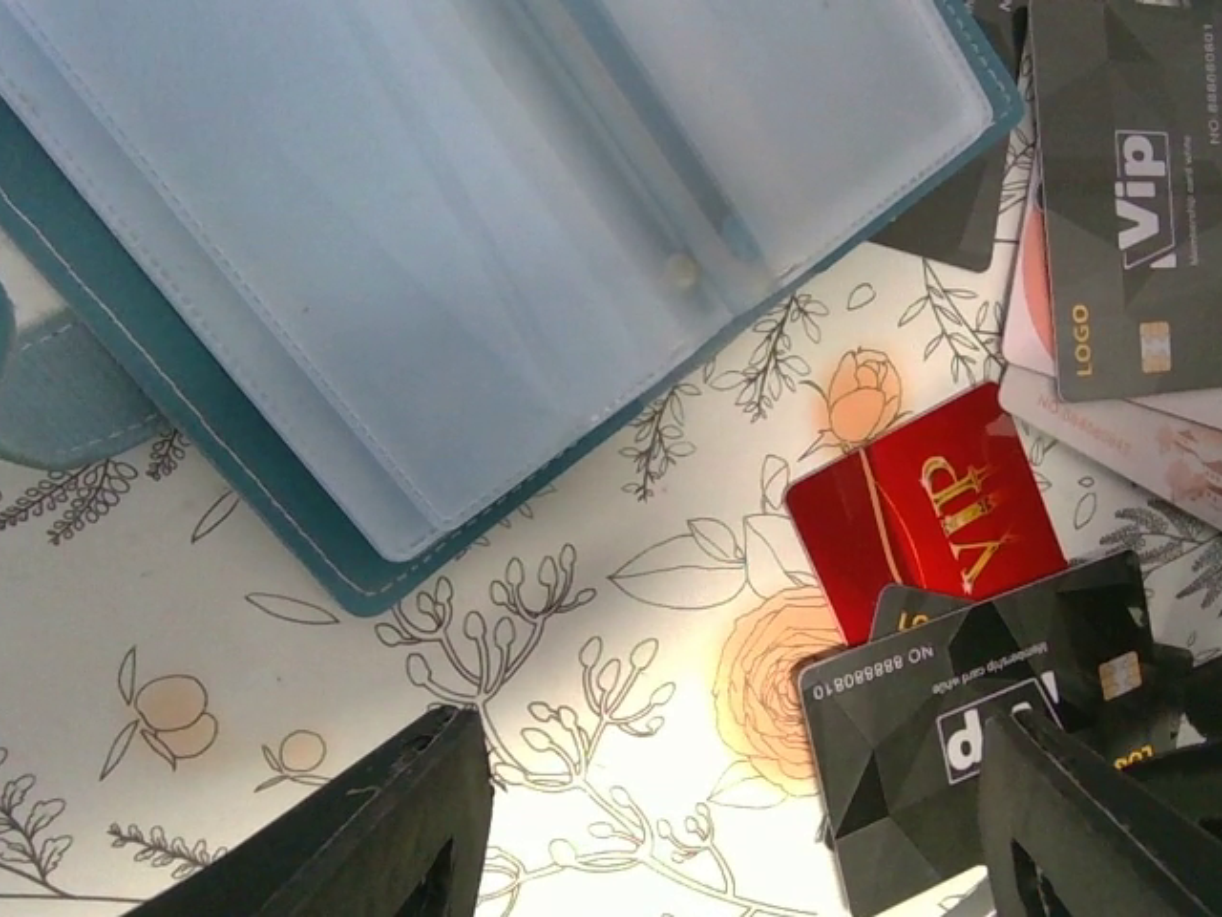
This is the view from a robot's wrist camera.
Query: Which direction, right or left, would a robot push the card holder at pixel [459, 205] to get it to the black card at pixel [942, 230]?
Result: Right.
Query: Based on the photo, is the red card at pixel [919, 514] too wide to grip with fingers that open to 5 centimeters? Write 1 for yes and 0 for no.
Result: 0
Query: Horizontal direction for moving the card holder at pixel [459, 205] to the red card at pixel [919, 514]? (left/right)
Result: Right.
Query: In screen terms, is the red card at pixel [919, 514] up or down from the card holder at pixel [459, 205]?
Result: Down.
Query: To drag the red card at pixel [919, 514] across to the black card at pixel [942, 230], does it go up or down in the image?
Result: Up.
